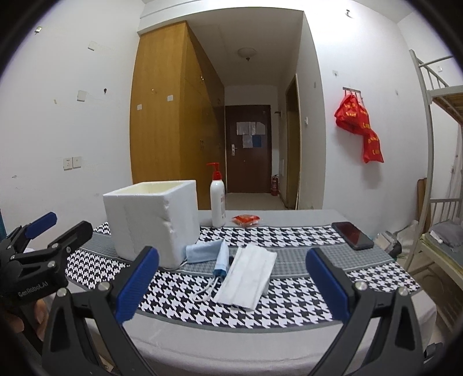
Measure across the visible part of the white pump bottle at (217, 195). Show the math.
Physical size ≈ 19.9 cm
Endpoints: (215, 162), (219, 227)
Size in pixels = √((219 − 215)² + (227 − 162)²) = 65 px
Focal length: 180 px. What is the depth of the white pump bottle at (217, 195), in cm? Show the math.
Depth = focal length × physical size ÷ size in pixels = 180 × 19.9 ÷ 65 = 55.1 cm
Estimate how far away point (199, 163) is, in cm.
213.1
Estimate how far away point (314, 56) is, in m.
1.107
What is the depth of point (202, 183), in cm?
225.8
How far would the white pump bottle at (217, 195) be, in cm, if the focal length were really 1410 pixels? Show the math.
Depth = focal length × physical size ÷ size in pixels = 1410 × 19.9 ÷ 65 = 431.7 cm
